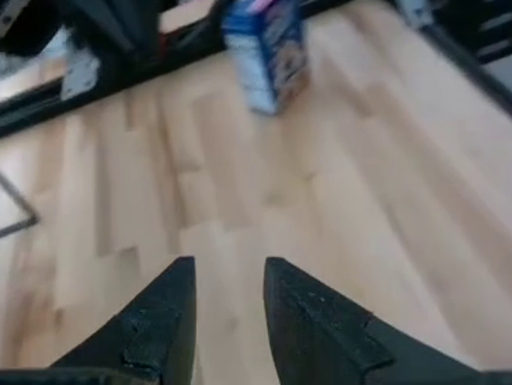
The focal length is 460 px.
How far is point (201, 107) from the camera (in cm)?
56.0
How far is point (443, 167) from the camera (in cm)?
39.1
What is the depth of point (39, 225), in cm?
51.8
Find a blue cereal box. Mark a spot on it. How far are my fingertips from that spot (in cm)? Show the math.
Where the fingertips would meet: at (231, 276), depth: about 11.0 cm
Blue cereal box: at (261, 23), depth: about 42.8 cm
Ahead = object depth - fingertip depth = 42.8 - 11.0 = 31.8 cm
Right of the fingertips: about 5.8 cm
Down from the fingertips: about -18.3 cm
Distance = sqrt(ahead^2 + right^2 + down^2) = sqrt(31.8^2 + 5.8^2 + (-18.3)^2) = 37.1 cm
